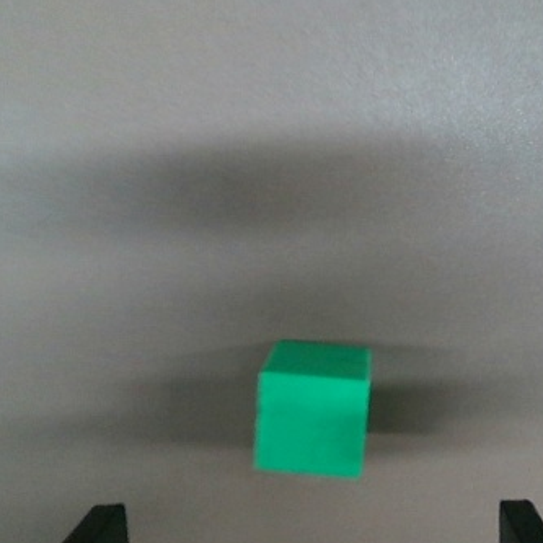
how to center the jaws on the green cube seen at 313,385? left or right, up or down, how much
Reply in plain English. 3 millimeters left and 21 millimeters up to line up with the green cube seen at 313,385.
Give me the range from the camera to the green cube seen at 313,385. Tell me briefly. Looks like 208 millimeters.
